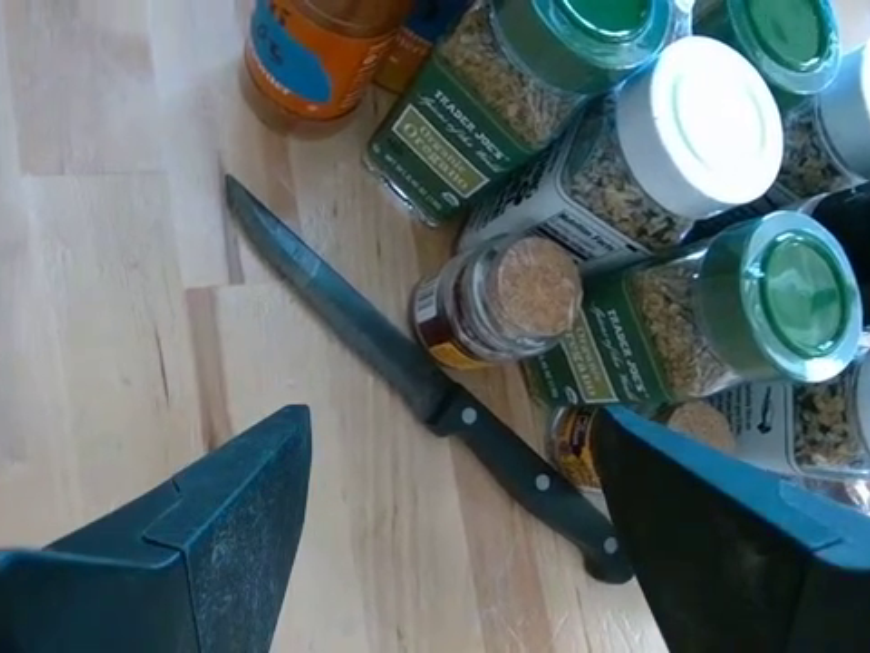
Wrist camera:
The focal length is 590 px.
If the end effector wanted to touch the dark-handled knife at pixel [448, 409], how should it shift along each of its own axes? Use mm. Right by 6 millimeters, down by 47 millimeters, forward by 93 millimeters
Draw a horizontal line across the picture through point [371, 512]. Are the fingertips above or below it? Above
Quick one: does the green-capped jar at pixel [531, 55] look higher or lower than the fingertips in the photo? Higher
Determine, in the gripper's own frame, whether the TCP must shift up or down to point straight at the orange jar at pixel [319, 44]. Up
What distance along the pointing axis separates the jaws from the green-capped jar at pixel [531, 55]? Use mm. Roughly 62 millimeters
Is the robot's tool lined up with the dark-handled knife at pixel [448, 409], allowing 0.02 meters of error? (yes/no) No
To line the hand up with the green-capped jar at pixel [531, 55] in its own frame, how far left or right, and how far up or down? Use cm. Right by 2.1 centimeters, up by 6.8 centimeters
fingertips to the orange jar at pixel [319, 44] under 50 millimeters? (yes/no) No
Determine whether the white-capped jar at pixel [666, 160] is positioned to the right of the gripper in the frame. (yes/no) Yes
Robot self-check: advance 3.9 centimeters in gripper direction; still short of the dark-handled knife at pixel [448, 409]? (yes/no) Yes
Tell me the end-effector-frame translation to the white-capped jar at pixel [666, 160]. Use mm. Right by 53 millimeters, up by 44 millimeters, forward by 51 millimeters
